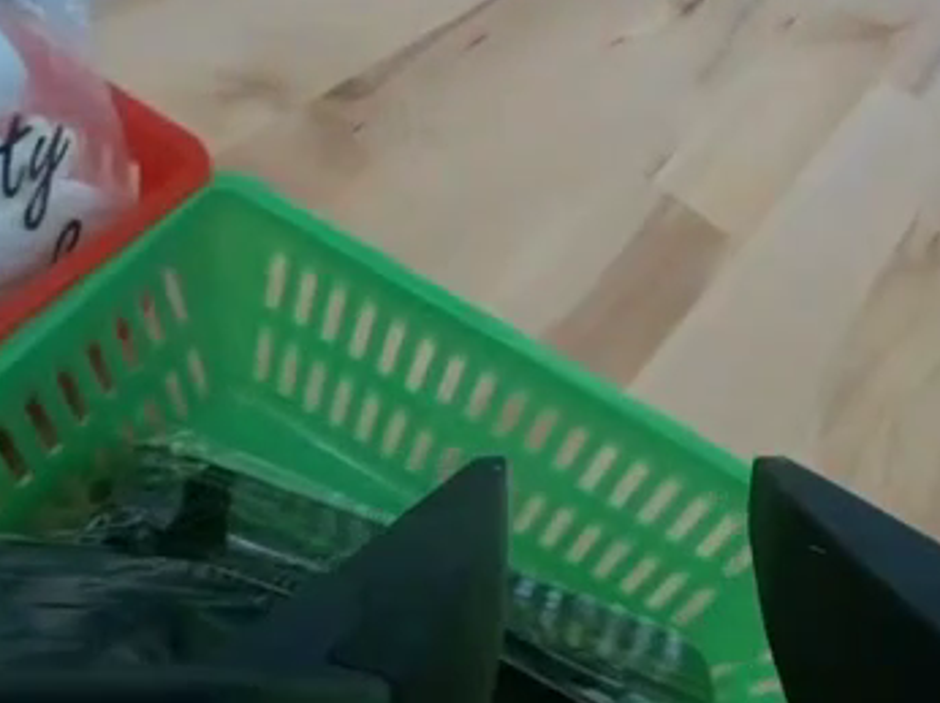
Input: What's the lateral misalignment of the red basket @ [167, 150] relative to the jaws in centimetres?
Output: Left 8.9 cm
Input: How far must the arm move sideways so the gripper is aligned with the green basket @ [251, 332] in centimetres?
Output: Left 7.8 cm
Input: Would the hand remain short of the green basket @ [251, 332] following a 20 cm forward move along its axis?
Output: Nope
